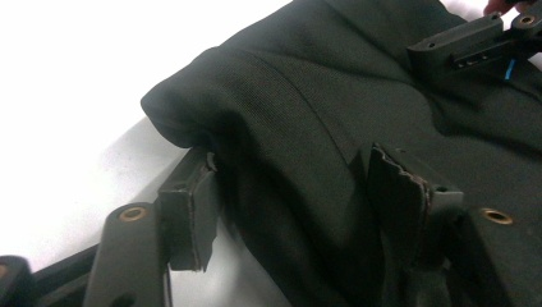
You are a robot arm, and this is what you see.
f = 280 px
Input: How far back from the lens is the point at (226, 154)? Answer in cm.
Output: 8.9 cm.
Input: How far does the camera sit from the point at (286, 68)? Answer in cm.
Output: Estimated at 13.1 cm.
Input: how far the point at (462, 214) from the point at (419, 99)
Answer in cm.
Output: The distance is about 12.5 cm.
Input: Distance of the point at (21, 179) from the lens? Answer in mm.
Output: I'd say 91 mm.
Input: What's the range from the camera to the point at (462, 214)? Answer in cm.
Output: The depth is 6.9 cm.
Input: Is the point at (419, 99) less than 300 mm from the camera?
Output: yes
